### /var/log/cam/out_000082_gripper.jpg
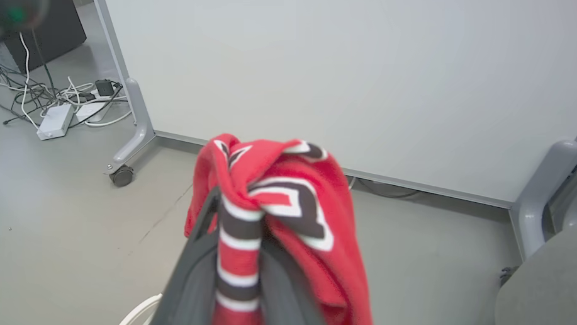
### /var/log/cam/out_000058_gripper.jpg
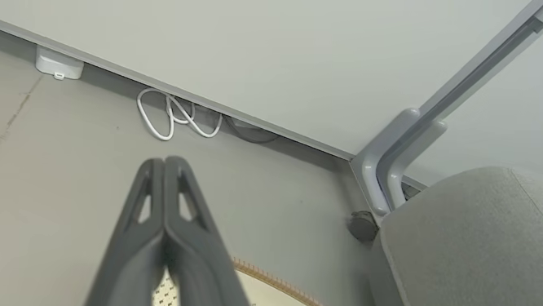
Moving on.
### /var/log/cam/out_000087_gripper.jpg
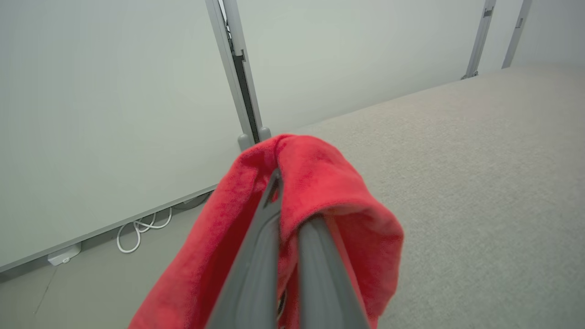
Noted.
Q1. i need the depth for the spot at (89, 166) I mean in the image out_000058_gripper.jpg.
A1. 0.636 m

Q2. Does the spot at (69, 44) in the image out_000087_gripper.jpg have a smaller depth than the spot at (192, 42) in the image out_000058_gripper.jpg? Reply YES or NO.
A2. YES

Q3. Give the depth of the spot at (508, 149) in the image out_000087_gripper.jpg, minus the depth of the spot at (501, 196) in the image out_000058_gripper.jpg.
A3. -0.297 m

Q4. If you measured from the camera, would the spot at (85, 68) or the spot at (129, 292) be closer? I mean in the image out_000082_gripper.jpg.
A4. the spot at (129, 292)

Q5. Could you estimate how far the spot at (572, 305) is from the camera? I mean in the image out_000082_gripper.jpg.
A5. 0.321 m

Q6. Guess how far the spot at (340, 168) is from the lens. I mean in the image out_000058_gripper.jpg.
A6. 1.084 m

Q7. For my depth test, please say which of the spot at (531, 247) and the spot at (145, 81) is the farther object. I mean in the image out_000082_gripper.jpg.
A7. the spot at (145, 81)

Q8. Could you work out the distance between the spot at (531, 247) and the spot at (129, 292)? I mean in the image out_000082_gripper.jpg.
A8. 0.783 m

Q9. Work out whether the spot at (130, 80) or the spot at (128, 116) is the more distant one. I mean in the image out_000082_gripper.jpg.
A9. the spot at (128, 116)

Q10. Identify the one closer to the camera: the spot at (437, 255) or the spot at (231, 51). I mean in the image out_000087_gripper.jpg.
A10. the spot at (437, 255)

